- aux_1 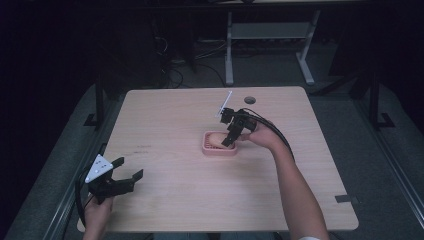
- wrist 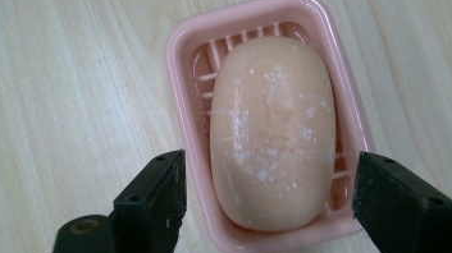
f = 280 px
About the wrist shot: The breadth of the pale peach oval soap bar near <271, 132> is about 56mm.
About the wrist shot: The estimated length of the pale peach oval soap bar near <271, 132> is 89mm.
